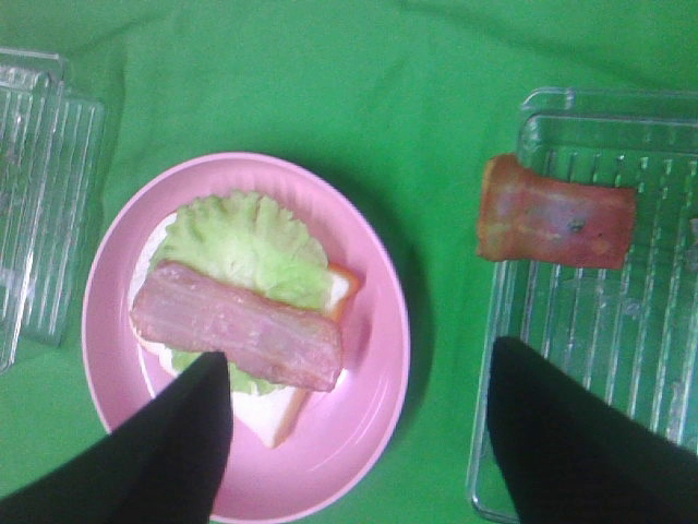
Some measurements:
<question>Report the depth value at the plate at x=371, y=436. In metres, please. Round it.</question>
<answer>0.30 m</answer>
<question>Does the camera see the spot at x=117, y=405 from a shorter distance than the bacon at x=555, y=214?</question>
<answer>no</answer>
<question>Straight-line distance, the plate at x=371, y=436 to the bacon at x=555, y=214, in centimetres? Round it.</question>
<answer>15 cm</answer>
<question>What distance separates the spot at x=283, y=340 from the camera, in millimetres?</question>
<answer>303 mm</answer>
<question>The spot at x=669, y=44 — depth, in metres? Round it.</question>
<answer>0.28 m</answer>
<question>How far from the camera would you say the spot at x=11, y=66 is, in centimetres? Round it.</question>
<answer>41 cm</answer>
